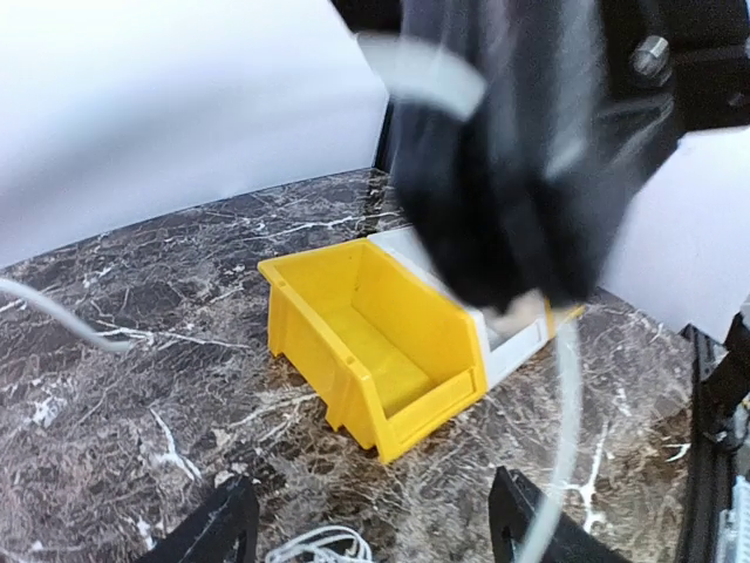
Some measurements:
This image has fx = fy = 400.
Prompt: How wide must the gripper open to fit around the yellow bin seen at (383,346)? Roughly is fine. Spell it out.
Response: Thirteen centimetres.

Prompt: Tell me the actual length of the yellow bin seen at (383,346). Roughly is fine. Spell it out.
Response: Eighteen centimetres.

